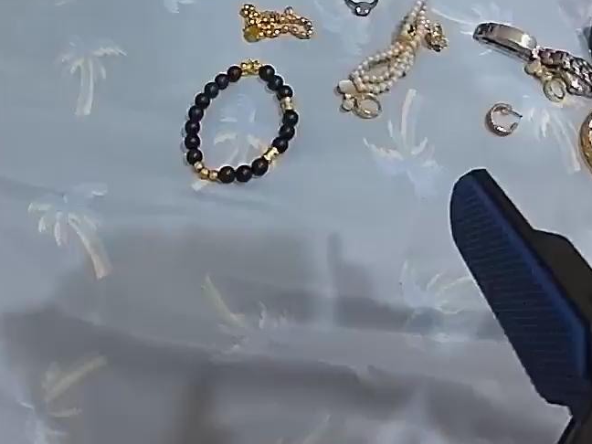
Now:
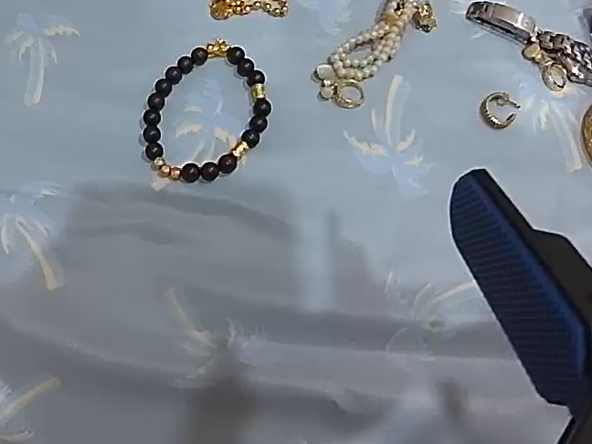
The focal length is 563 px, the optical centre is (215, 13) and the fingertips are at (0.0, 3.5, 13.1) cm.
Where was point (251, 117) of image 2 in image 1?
[280, 126]
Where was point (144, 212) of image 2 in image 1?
[185, 210]
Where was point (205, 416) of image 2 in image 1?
[238, 390]
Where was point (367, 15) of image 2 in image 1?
[384, 36]
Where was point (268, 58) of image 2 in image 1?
[295, 74]
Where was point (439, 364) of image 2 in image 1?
[453, 345]
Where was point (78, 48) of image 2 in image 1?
[123, 67]
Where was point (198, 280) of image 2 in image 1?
[233, 270]
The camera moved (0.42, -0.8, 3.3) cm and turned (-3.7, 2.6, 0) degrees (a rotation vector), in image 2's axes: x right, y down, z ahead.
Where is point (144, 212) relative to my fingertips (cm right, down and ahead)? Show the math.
Match in image 1: (185, 210)
Lens distortion: small
Without the rotation = (185, 210) rotated by (3.7, -2.6, 0) degrees = (160, 171)
Parallax in y = 171 - 212 = -41 px
Pixels from centre = 171 - 13 = 158 px
Depth = (focal length · move down - pixels from centre · move ahead) / parallax = (563 · (-0.8) - 158 · 3.3) / (-41) = (-450.4 - 521.4) / (-41) = -971.8 / (-41) = 23.7 cm
Right of the camera ≈ -3.1 cm
Down from the camera ≈ 8.8 cm
Offset = (right, down, depth) - fingertips = (-3.1, 8.8, 23.7) - (0.0, 3.5, 13.1) = (-3.1, 5.3, 10.6) cm
Would the fingertips close on that exact spot? no
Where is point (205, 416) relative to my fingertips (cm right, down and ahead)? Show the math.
Match in image 1: (238, 390)
Lens distortion: too large to triangulate
Depth ≈ 17.4 cm
Right of the camera ≈ -0.4 cm
Down from the camera ≈ 15.3 cm
Offset = (right, down, depth) - fingertips = (-0.4, 15.3, 17.4) - (0.0, 3.5, 13.1) = (-0.4, 11.8, 4.3) cm
Would the fingertips close on that exact spot? no
